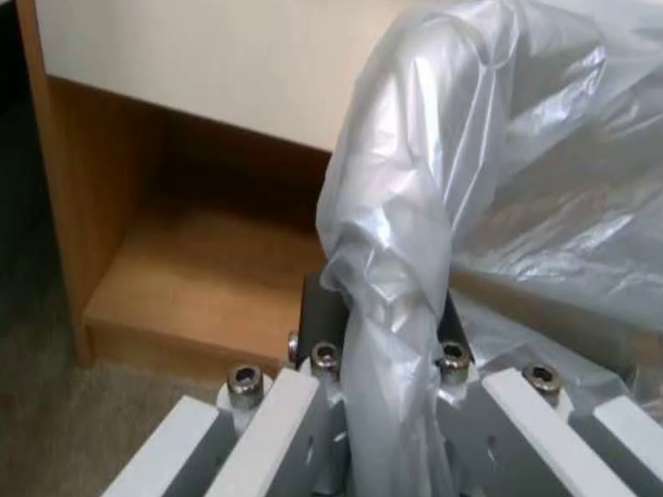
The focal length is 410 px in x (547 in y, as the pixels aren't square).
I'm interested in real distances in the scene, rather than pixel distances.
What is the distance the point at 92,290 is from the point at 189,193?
181mm

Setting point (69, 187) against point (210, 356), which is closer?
point (69, 187)

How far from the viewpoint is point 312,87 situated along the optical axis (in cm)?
29.9

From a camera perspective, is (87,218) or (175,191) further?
(175,191)

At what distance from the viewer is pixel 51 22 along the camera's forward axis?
0.277 m

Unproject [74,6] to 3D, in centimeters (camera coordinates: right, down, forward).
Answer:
(-17.4, -12.3, 27.1)

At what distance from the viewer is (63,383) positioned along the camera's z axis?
0.443m

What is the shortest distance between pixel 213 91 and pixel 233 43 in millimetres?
33

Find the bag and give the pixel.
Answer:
(394, 284)

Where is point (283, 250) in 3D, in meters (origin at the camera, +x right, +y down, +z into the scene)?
(-0.065, 0.002, 0.554)

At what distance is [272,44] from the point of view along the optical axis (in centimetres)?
28.4

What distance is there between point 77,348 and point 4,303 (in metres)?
0.108

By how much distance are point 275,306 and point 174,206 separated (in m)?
0.187

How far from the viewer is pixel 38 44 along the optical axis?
284 mm

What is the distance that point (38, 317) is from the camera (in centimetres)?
47.4

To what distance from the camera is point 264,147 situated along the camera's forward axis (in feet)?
2.078

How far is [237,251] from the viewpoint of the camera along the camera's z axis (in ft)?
1.751

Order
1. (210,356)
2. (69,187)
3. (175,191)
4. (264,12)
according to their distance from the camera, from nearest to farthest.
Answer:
(264,12) → (69,187) → (210,356) → (175,191)
